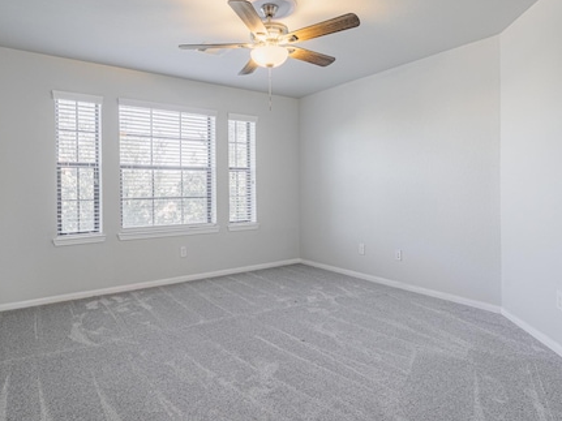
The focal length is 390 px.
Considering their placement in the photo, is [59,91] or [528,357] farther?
[59,91]

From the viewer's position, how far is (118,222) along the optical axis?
14.0ft

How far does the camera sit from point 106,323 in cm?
330

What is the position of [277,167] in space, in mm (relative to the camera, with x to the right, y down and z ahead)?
(-75, -645, 5717)

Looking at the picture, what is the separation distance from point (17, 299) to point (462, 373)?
388 cm

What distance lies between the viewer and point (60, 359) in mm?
2611

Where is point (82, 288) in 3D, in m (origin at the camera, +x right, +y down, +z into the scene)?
(-2.14, 0.84, 4.06)

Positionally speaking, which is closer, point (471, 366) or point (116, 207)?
point (471, 366)

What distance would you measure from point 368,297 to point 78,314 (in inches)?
113

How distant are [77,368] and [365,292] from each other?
2956 millimetres

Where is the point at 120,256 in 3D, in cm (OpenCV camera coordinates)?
(-183, 51, 429)

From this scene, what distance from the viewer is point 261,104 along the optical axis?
547 cm

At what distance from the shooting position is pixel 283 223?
584 cm

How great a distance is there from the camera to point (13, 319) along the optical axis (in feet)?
11.0

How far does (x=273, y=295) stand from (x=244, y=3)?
2977 millimetres

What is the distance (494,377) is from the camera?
2.55 metres

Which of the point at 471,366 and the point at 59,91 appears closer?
the point at 471,366

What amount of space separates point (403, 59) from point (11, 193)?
4.28m

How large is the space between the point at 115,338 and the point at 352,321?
1974 millimetres

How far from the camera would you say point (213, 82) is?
4904mm

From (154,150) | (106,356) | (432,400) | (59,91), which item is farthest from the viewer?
(154,150)

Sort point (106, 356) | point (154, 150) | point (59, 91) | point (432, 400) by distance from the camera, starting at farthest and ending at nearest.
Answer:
point (154, 150)
point (59, 91)
point (106, 356)
point (432, 400)

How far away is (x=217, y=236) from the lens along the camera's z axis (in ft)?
16.7
